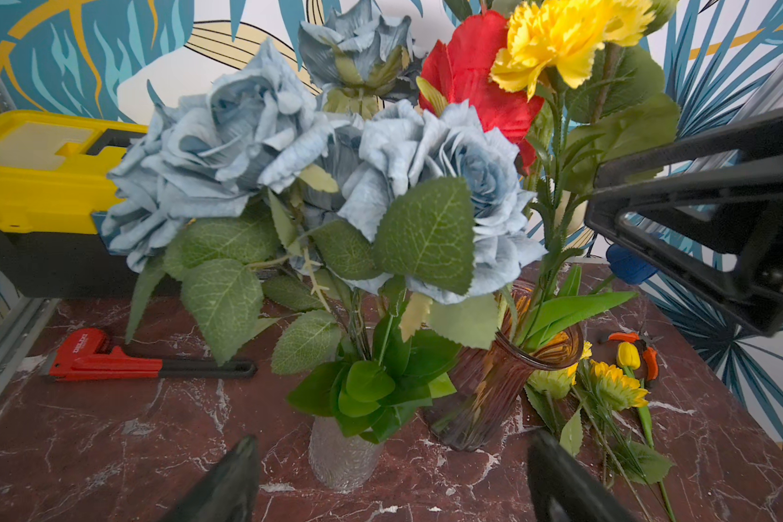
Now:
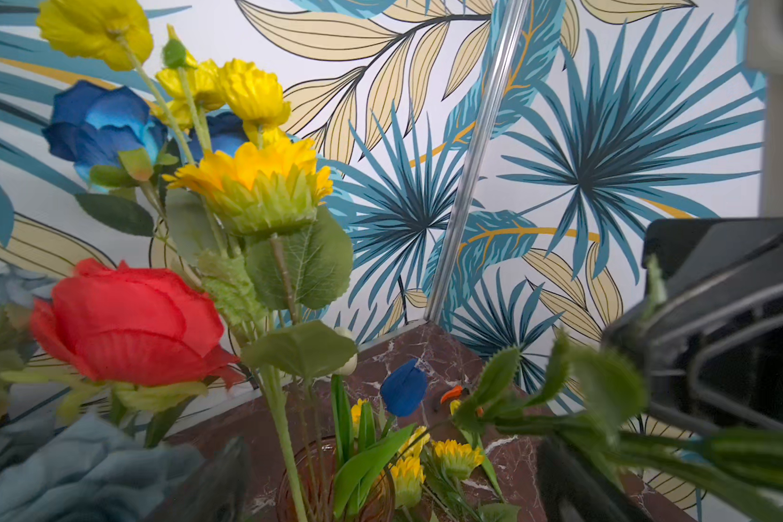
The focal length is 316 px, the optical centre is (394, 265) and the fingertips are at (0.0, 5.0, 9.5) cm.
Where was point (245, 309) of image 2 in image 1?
[553, 120]
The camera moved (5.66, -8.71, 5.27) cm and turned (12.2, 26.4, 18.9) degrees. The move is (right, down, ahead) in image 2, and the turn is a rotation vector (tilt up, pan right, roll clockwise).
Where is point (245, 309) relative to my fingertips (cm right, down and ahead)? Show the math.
In image 1: (553, 120)
Lens distortion: small, but non-square pixels can throw off triangulation
Depth by eye ≈ 20.3 cm
Right of the camera = (x - centre x) · depth / focal length = (245 - 394) · 20.3 / 316 = -9.6 cm
Down from the camera = (y - centre y) · depth / focal length = (309 - 265) · 20.3 / 316 = 2.8 cm
From the fingertips = (right, down, depth) - fingertips = (-9.6, 2.8, 20.3) - (0.0, 5.0, 9.5) = (-9.6, -2.2, 10.8) cm
Would the fingertips close on that exact spot? no
